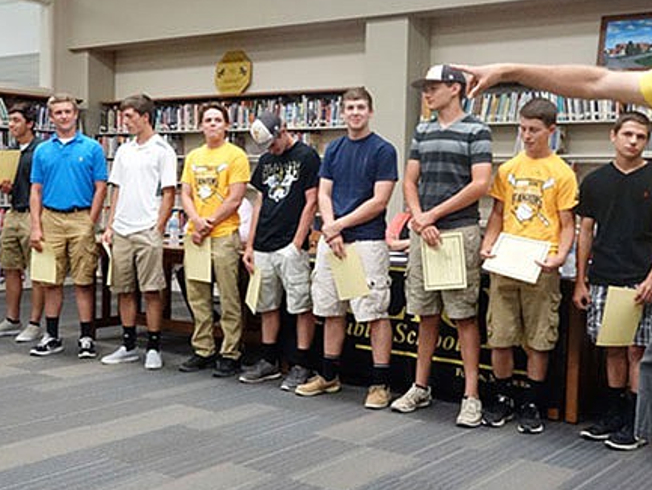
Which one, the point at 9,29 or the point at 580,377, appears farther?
the point at 9,29

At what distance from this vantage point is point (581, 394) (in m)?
4.12

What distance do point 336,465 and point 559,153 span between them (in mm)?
4168

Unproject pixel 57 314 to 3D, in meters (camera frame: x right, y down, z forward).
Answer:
(-1.69, 0.44, 5.38)

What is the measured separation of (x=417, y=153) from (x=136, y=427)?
70.6 inches

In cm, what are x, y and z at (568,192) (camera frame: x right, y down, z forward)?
(109, -24, 380)

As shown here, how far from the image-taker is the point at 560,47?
6.77m

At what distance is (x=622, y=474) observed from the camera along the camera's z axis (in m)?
3.23

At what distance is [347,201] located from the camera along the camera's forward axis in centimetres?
421

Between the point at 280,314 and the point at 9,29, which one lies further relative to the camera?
the point at 9,29

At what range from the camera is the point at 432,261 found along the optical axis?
386 centimetres

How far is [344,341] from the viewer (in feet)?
15.3

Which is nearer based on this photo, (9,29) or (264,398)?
(264,398)

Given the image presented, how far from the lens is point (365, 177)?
4166mm

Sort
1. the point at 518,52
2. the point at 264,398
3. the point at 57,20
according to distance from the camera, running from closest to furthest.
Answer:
the point at 264,398
the point at 518,52
the point at 57,20

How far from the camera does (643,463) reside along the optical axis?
3.37 m

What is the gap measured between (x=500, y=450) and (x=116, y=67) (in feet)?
25.1

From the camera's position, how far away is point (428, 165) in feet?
12.9

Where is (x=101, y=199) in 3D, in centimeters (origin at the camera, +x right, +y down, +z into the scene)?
(-135, -27, 515)

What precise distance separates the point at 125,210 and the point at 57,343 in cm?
108

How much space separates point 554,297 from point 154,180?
2.41m

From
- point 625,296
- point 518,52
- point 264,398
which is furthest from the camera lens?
point 518,52

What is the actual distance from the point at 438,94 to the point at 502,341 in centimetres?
116
